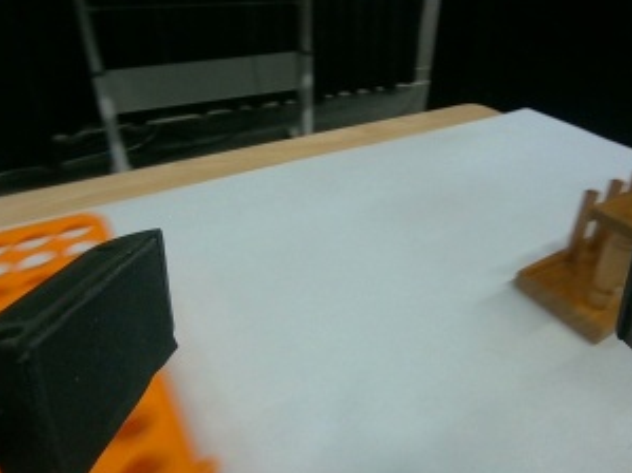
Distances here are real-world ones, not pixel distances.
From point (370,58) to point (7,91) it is 170.1 cm.
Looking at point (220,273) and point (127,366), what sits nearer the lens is point (127,366).
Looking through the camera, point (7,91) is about 147.3 cm away.
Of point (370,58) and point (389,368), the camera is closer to point (389,368).
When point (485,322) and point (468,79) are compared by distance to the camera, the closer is point (485,322).
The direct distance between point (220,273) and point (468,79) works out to 133.5 cm.
